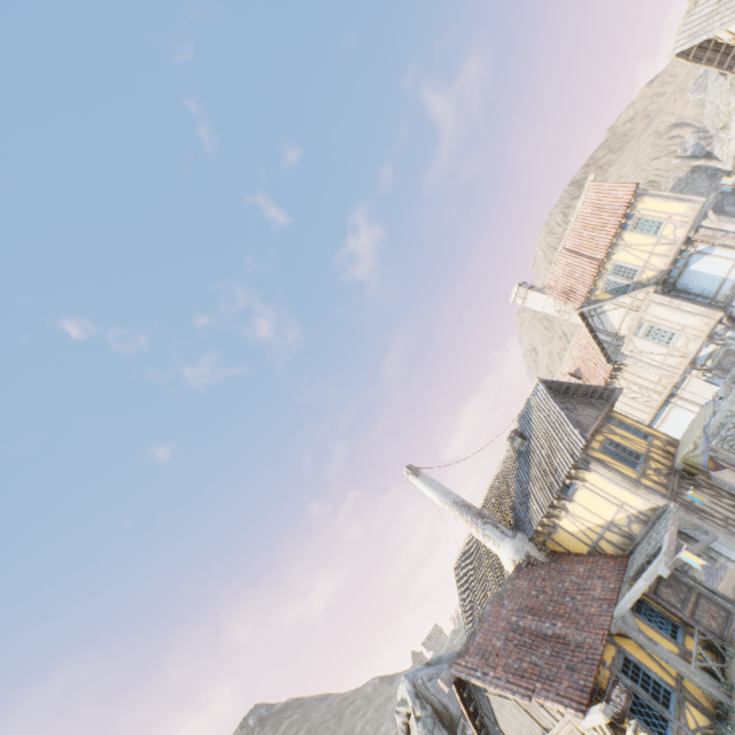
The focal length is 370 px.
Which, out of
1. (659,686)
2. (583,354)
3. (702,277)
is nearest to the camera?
(659,686)

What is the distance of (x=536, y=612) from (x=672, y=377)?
15267mm

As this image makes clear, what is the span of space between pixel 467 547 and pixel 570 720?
12.4m

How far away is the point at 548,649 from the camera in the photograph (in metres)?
10.9

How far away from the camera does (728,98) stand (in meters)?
41.4

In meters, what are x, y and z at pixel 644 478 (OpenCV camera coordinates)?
(9.98, 3.99, 13.22)

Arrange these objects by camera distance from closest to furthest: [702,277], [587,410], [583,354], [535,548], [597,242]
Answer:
[535,548] → [587,410] → [702,277] → [597,242] → [583,354]

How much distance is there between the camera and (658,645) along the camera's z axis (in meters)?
10.7

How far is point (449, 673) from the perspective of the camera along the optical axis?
11.1m

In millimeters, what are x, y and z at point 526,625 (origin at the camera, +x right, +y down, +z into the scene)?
(5130, 8315, 11852)

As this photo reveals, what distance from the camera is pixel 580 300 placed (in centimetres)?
2202

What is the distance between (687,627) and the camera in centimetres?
1176

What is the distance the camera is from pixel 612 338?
21.5 metres

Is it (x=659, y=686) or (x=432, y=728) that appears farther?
(x=432, y=728)

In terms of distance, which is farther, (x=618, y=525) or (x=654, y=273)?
(x=654, y=273)

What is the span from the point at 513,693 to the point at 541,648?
181 centimetres

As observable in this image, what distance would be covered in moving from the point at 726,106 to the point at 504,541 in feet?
188

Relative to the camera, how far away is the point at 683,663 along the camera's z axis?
34.1ft

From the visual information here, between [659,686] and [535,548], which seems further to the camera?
[535,548]

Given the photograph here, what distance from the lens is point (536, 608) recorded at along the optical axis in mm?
12641

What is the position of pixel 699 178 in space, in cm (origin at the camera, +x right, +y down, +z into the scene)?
(4139, -2352, 4575)

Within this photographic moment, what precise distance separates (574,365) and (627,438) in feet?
36.4

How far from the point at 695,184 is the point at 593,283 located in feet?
135
